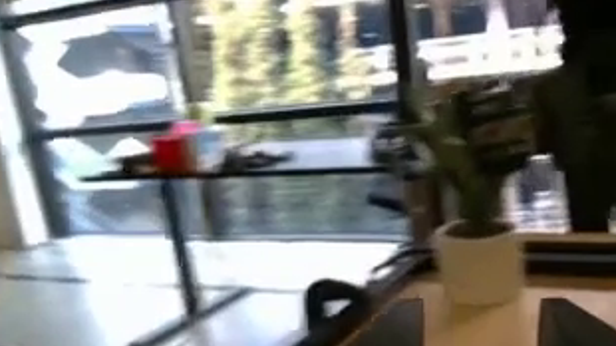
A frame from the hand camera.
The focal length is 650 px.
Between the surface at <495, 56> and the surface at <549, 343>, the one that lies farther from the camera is the surface at <495, 56>.
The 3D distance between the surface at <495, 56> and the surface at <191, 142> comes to 1.48m.
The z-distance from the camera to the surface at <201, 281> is 3.60m.
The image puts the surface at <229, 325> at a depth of 2.99m.
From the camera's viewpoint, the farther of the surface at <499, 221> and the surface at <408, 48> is the surface at <408, 48>.
